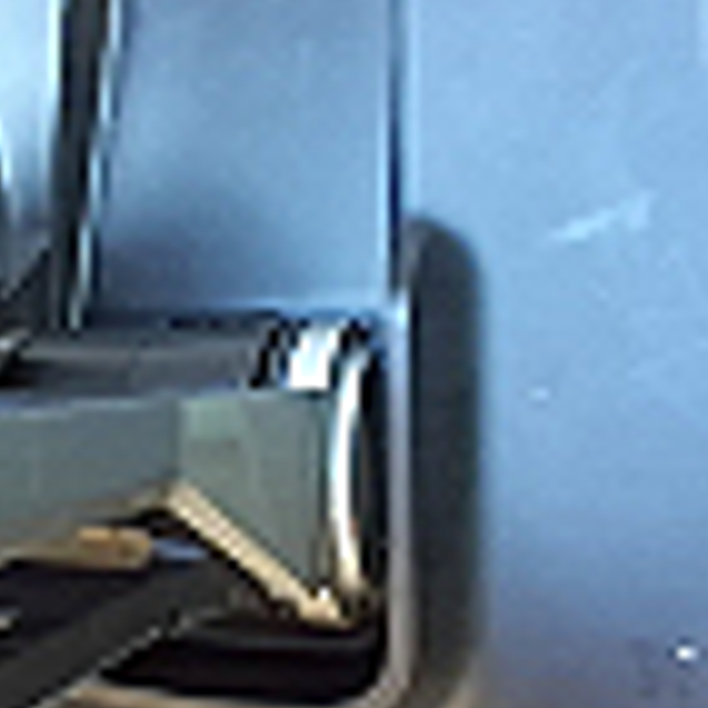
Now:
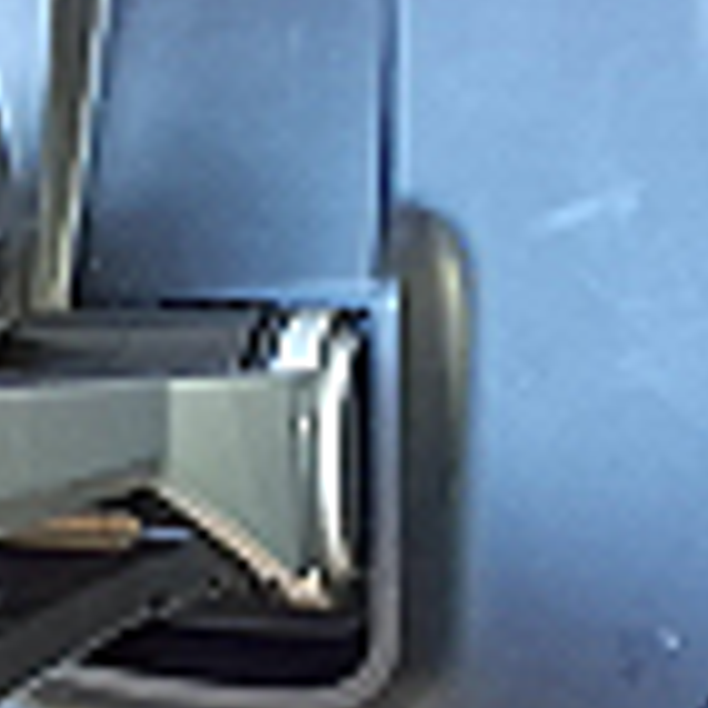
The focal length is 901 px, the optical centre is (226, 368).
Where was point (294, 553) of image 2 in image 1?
[307, 570]
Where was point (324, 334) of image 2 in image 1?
[333, 352]
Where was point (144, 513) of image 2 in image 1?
[159, 532]
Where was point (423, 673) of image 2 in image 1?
[436, 691]
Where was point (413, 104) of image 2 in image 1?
[419, 122]
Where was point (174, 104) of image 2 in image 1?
[182, 123]
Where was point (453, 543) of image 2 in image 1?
[464, 559]
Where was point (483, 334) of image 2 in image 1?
[492, 350]
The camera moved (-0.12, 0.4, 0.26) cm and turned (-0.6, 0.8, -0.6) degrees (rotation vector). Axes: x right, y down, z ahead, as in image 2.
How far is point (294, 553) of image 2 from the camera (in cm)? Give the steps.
In image 1: (307, 570)
Lens distortion: small
With the camera's turn undone = (307, 570) rotated by (0.6, -0.8, 0.6) degrees = (292, 561)
Parallax in y = 561 - 553 = 8 px, too small to triangulate
Depth ≈ 31.5 cm
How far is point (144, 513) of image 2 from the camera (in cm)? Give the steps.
In image 1: (159, 532)
Lens distortion: small
With the camera's turn undone = (159, 532) rotated by (0.6, -0.8, 0.6) degrees = (145, 522)
Parallax in y = 522 - 513 = 9 px, too small to triangulate
Depth ≈ 28.5 cm
